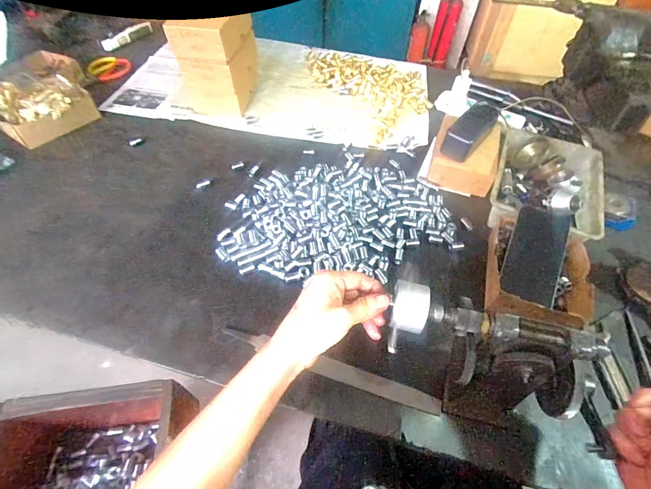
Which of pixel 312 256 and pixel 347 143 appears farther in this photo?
pixel 347 143

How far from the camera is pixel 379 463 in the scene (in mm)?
502

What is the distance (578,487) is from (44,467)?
0.740m

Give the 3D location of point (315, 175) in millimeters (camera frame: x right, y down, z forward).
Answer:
(-19, -138, 674)

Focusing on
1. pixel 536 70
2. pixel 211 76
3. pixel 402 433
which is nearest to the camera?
pixel 402 433

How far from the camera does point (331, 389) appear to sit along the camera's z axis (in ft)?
1.472

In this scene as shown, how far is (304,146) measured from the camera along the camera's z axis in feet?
2.435

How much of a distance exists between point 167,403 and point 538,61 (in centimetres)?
237.6

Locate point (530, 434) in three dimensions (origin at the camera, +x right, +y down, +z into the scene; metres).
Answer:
(0.253, 0.234, 0.416)

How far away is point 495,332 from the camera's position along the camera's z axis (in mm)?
317

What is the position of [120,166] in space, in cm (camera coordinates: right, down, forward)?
(-43.2, -16.5, 71.0)

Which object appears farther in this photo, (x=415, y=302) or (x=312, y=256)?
(x=312, y=256)

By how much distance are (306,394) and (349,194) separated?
0.355 metres

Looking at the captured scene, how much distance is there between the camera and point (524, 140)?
0.693 metres

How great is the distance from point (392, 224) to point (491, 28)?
76.02 inches

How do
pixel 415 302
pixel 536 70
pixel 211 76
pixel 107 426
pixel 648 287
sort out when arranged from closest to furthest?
pixel 415 302 → pixel 648 287 → pixel 107 426 → pixel 211 76 → pixel 536 70

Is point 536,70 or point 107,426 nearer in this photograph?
point 107,426

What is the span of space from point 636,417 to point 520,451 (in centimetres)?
13.8

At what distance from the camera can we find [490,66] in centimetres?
202.8

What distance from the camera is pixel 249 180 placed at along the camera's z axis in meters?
0.680

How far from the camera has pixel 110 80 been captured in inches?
34.28

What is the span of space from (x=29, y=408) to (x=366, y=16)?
7.913ft

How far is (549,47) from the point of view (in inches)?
72.21
